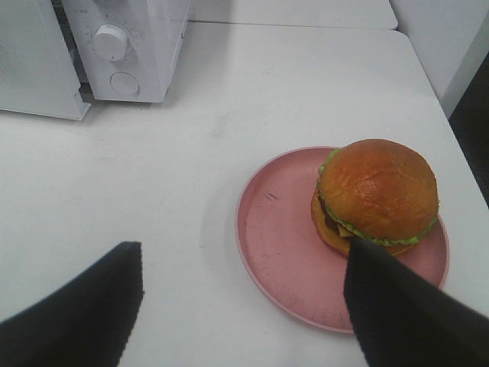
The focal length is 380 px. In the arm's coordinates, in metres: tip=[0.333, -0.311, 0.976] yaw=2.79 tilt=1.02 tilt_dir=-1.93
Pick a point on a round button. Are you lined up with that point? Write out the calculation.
Round button: at (111, 40)
Spot straight below the gripper: below the picture
Error right in the picture ~ -0.143 m
Error up in the picture ~ 0.329 m
Picture right, in the arm's axes = (cos(yaw), sin(yaw)) = (cos(2.79), sin(2.79)) = (-0.939, 0.344)
Picture up, in the arm's axes = (-sin(yaw), cos(yaw)) = (-0.344, -0.939)
Move = error right * picture right + error up * picture up = -0.143 * (-0.939, 0.344) + 0.329 * (-0.344, -0.939) = (0.021, -0.358) m
New position = tip + move = (0.333, -0.311) + (0.021, -0.358) = (0.354, -0.669) m
Length of the move = sqrt(0.021**2 + (-0.358)**2) = 0.359 m
Lined up (within 0.02 m)? 0.359 >= 0.02, so no
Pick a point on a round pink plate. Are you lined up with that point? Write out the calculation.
Round pink plate: at (296, 269)
Spot straight below the gripper: below the picture
Error right in the picture ~ 0.061 m
Error up in the picture ~ 0.101 m
Picture right, in the arm's axes = (cos(yaw), sin(yaw)) = (cos(2.79), sin(2.79)) = (-0.939, 0.344)
Picture up, in the arm's axes = (-sin(yaw), cos(yaw)) = (-0.344, -0.939)
Move = error right * picture right + error up * picture up = 0.061 * (-0.939, 0.344) + 0.101 * (-0.344, -0.939) = (-0.092, -0.074) m
New position = tip + move = (0.333, -0.311) + (-0.092, -0.074) = (0.241, -0.385) m
Length of the move = sqrt((-0.092)**2 + (-0.074)**2) = 0.118 m
Lined up (within 0.02 m)? 0.118 >= 0.02, so no
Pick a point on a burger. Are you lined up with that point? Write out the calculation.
Burger: at (376, 194)
Spot straight below the gripper: below the picture
Error right in the picture ~ 0.116 m
Error up in the picture ~ 0.127 m
Picture right, in the arm's axes = (cos(yaw), sin(yaw)) = (cos(2.79), sin(2.79)) = (-0.939, 0.344)
Picture up, in the arm's axes = (-sin(yaw), cos(yaw)) = (-0.344, -0.939)
Move = error right * picture right + error up * picture up = 0.116 * (-0.939, 0.344) + 0.127 * (-0.344, -0.939) = (-0.153, -0.079) m
New position = tip + move = (0.333, -0.311) + (-0.153, -0.079) = (0.180, -0.390) m
Length of the move = sqrt((-0.153)**2 + (-0.079)**2) = 0.172 m
Lined up (within 0.02 m)? 0.172 >= 0.02, so no
